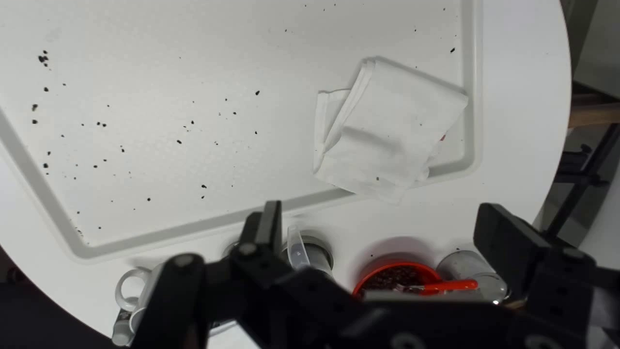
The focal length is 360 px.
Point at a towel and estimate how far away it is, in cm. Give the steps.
Pixel: (395, 124)
Edge pixels: (355, 193), (405, 66)
Size in the image = sqrt((405 - 355)^2 + (193 - 66)^2) = 136 px
Real size ≈ 19.3 cm
Distance = focal length * real size / size in the image = 360 * 19.3 / 136 = 51.1 cm
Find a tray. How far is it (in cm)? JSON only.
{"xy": [218, 225], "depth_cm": 55.8}
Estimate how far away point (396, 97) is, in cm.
48.5
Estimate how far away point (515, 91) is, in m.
0.523
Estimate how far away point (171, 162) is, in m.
0.513
